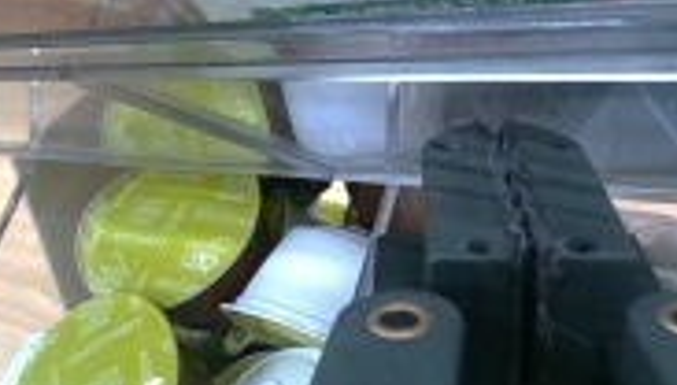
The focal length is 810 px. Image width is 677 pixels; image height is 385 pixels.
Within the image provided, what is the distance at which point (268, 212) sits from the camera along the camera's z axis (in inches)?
8.63

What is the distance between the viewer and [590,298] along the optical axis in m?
0.078

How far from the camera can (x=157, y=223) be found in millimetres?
228

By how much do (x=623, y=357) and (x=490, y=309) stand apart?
14mm

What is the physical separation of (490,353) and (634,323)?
0.053 feet

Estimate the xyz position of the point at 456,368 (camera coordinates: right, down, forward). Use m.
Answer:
(0.010, 0.014, 0.067)

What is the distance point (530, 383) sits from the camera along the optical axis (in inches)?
3.19

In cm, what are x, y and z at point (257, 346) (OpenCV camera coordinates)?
(-2.2, 4.4, 23.6)

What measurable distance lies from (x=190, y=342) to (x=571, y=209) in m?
0.153

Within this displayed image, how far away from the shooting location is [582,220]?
3.33 inches

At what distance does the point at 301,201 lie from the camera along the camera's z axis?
0.733 feet

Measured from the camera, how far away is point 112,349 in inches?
8.00

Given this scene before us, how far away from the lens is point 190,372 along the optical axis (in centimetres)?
19.8

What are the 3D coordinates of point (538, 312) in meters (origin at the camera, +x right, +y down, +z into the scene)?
(0.020, 0.012, 0.079)

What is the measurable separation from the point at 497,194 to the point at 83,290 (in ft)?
0.675

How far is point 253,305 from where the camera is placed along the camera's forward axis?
0.201 m
